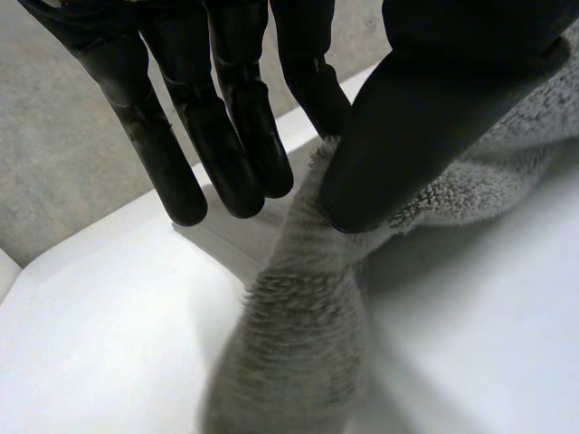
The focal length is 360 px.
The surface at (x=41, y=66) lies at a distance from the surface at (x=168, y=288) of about 448 millimetres.
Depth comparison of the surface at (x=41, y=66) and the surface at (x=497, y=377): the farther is the surface at (x=41, y=66).
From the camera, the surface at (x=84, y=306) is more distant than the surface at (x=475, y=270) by 169 millimetres.
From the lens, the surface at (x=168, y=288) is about 307 millimetres away.
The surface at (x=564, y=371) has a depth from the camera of 130 millimetres.
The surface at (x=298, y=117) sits 618 millimetres from the camera.
